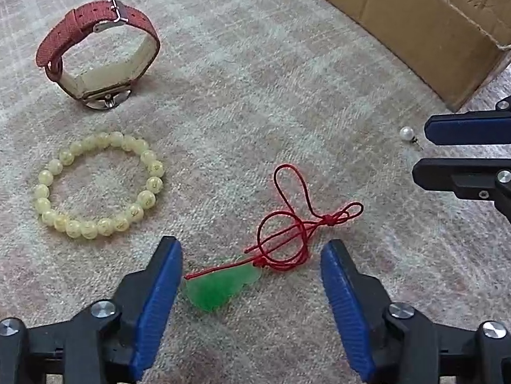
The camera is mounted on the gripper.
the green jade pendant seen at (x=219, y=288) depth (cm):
12.2
